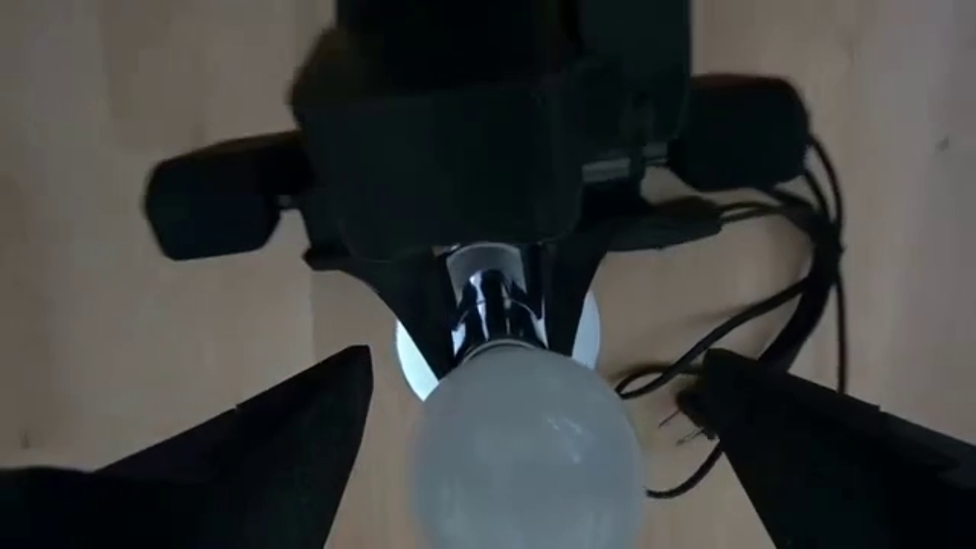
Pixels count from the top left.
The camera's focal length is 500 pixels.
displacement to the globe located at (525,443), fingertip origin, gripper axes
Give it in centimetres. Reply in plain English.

The displacement from the fingertips to the globe located at (525,443) in the end-effector frame is 0.4 centimetres left, 1.2 centimetres down and 1.2 centimetres back.

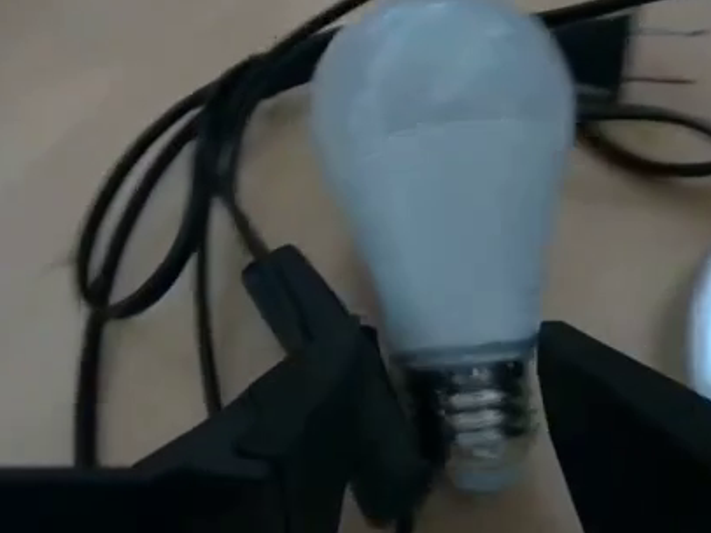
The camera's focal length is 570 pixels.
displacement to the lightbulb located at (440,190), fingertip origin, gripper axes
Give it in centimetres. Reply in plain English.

The displacement from the fingertips to the lightbulb located at (440,190) in the end-effector frame is 0.1 centimetres left, 2.7 centimetres up and 1.5 centimetres forward.

